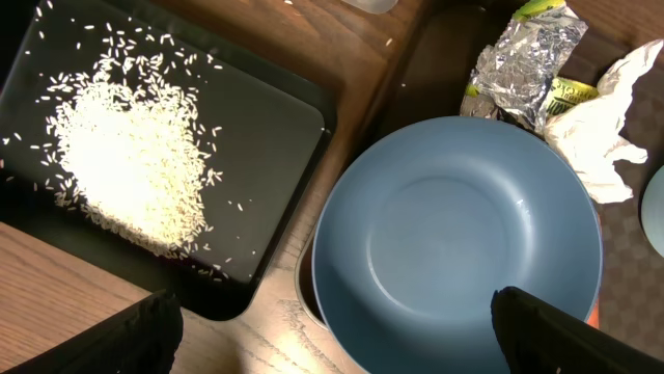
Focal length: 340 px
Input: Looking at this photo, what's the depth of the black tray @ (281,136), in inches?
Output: 10.8 in
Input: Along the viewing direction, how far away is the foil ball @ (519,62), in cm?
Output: 23.7 cm
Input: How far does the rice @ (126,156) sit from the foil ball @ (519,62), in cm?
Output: 31.0 cm
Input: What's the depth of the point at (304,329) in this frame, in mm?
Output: 289 mm
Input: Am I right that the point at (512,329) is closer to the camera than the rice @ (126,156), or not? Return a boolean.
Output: true
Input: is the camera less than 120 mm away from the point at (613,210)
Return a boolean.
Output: false
